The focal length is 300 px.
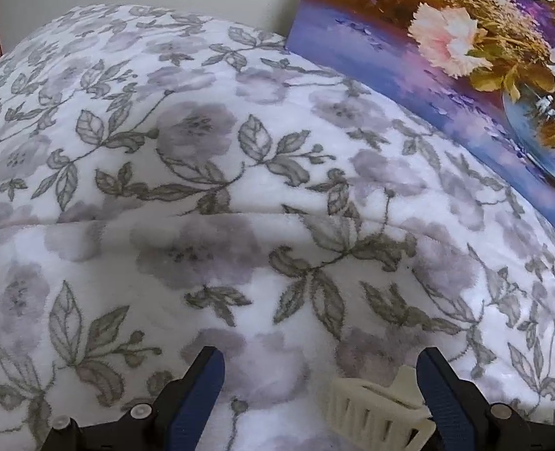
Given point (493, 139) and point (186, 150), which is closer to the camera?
point (186, 150)

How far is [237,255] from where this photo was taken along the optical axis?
0.580ft

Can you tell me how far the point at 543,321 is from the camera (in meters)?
0.181

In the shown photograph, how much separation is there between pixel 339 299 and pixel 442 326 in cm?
7.7

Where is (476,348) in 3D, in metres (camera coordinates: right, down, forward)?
(0.138, 0.083, 0.163)

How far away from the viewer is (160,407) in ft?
0.233

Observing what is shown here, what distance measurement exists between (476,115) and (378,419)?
29.2 centimetres

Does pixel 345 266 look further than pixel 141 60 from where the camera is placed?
No

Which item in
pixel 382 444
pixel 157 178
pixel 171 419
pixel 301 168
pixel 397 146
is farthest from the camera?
pixel 397 146

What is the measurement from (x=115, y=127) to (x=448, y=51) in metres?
0.303

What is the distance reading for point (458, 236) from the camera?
211mm

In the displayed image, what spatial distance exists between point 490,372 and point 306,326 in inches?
5.60

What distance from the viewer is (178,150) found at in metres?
0.210

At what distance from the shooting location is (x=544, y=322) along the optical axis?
181 mm

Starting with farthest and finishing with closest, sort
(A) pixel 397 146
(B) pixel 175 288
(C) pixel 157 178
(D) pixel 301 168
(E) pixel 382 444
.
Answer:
(A) pixel 397 146, (D) pixel 301 168, (C) pixel 157 178, (B) pixel 175 288, (E) pixel 382 444

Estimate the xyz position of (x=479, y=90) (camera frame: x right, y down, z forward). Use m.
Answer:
(0.190, -0.144, 0.226)

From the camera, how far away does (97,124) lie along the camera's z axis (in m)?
0.215

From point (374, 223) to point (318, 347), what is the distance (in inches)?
3.38

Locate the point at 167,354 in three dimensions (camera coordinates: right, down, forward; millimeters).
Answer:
(-62, 67, 144)

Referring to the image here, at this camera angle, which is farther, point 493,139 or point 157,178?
point 493,139

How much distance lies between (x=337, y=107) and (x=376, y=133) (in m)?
0.044

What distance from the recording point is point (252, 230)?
0.571ft

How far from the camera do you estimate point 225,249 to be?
177mm
